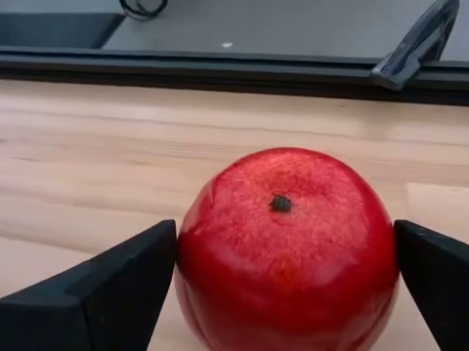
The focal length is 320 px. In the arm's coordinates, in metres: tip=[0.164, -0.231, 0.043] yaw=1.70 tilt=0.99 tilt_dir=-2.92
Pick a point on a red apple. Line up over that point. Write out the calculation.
Red apple: pixel (286, 276)
Where the gripper would land: (291, 231)
Gap right in the picture ≈ -0.001 m
Gap up in the picture ≈ -0.022 m
Picture right, in the arm's axes = (cos(yaw), sin(yaw)) = (cos(1.70), sin(1.70)) = (-0.129, 0.992)
Picture up, in the arm's axes = (-sin(yaw), cos(yaw)) = (-0.992, -0.129)
Move = gap right × picture right + gap up × picture up = -0.001 × (-0.129, 0.992) + (-0.022) × (-0.992, -0.129) = (0.022, 0.002) m
Goal = tip + move = (0.164, -0.231) + (0.022, 0.002) = (0.186, -0.229) m
Distance to move = √(0.022² + 0.002²) = 0.022 m
Lined up to begin with (within 0.02 m)? 0.022 ≥ 0.02, so no
